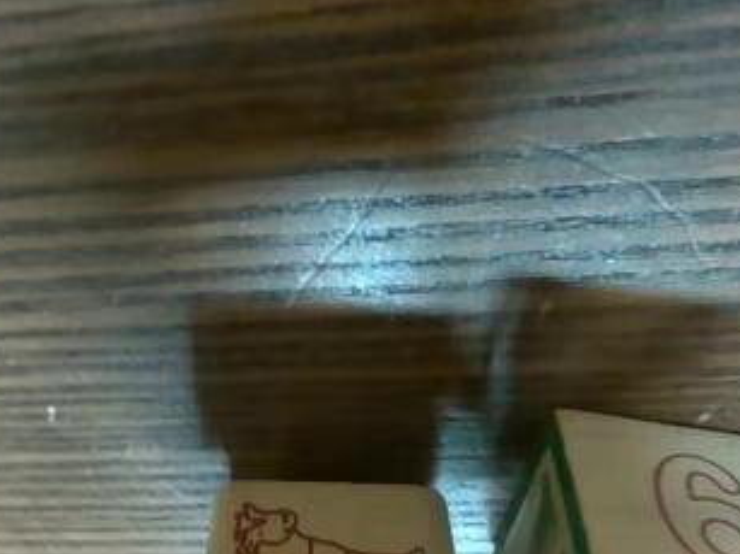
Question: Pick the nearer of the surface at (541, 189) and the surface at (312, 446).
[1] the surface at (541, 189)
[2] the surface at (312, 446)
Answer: [1] the surface at (541, 189)

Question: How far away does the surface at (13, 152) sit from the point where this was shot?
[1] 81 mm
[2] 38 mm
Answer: [1] 81 mm

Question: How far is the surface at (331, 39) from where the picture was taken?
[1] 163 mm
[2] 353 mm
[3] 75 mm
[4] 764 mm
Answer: [3] 75 mm

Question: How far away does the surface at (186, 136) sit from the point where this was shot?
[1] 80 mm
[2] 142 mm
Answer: [1] 80 mm

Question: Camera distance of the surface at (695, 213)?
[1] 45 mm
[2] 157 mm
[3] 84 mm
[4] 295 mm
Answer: [3] 84 mm

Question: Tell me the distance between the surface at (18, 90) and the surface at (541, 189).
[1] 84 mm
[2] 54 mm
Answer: [2] 54 mm

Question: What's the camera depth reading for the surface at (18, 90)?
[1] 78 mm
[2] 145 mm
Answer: [1] 78 mm

